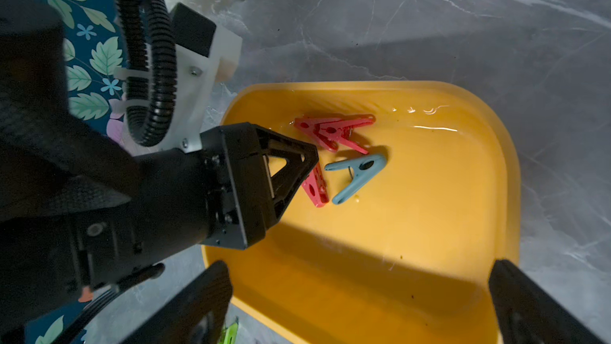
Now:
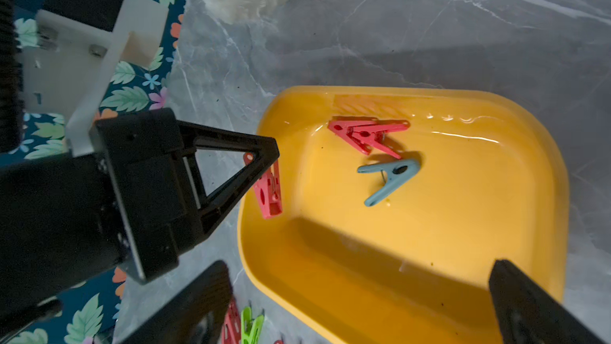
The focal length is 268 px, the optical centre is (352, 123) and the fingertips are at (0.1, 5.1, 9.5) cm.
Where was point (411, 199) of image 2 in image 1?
[379, 194]
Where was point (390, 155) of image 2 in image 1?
[357, 150]
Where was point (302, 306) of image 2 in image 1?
[271, 312]
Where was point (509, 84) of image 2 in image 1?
[468, 74]
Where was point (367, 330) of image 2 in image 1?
[335, 330]
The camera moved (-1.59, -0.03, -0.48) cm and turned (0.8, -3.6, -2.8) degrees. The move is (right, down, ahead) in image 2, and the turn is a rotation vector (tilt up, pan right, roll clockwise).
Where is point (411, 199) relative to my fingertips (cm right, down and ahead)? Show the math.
Same point in image 1: (379, 194)
Lens distortion: small
Without the rotation = (379, 194) rotated by (-0.8, 3.6, 2.8) degrees = (393, 200)
Shift in x = 393 - 411 = -18 px
Pixels from centre = 393 - 352 = 41 px
Depth = (focal length * move right - pixels from centre * move ahead) / shift = (268 * (-1.59) - 41 * (-0.48)) / (-18) = (-426.12 - (-19.68)) / (-18) = -406.44 / (-18) = 22.6 cm
Right of the camera ~ 4.9 cm
Down from the camera ~ 6.0 cm
From the fingertips = (right, down, depth) - fingertips = (4.9, 6.0, 22.6) - (0.1, 5.1, 9.5) = (4.8, 0.9, 13.1) cm
Between the fingers? no
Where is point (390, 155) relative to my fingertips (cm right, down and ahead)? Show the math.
Same point in image 1: (357, 150)
Lens distortion: small
Without the rotation = (357, 150) rotated by (-0.8, 3.6, 2.8) degrees = (372, 154)
Shift in x = 372 - 390 = -18 px
Pixels from centre = 372 - 352 = 20 px
Depth = (focal length * move right - pixels from centre * move ahead) / shift = (268 * (-1.59) - 20 * (-0.48)) / (-18) = (-426.12 - (-9.6)) / (-18) = -416.52 / (-18) = 23.1 cm
Right of the camera ~ 3.3 cm
Down from the camera ~ 2.6 cm
From the fingertips = (right, down, depth) - fingertips = (3.3, 2.6, 23.1) - (0.1, 5.1, 9.5) = (3.2, -2.5, 13.6) cm
Between the fingers? no
